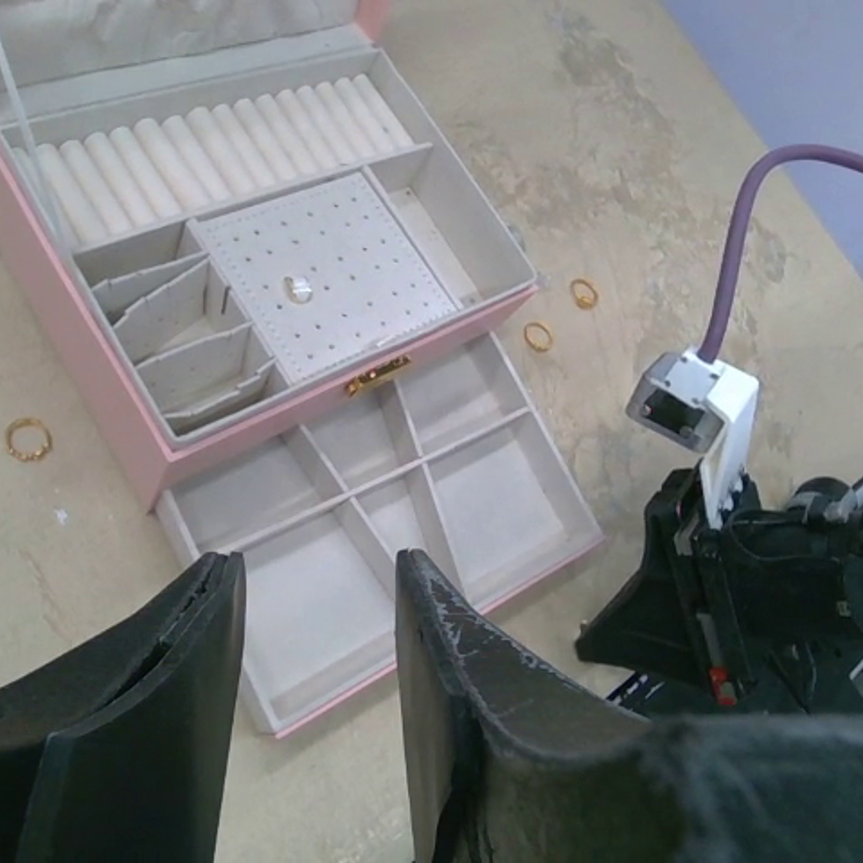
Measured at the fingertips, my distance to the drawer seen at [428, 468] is 29.4 centimetres.
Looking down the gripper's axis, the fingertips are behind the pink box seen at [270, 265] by 23.0 centimetres.
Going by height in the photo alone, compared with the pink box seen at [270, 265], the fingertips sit lower.
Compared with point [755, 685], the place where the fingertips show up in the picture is higher.
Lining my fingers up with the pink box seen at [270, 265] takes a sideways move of 3.4 centimetres to the left.
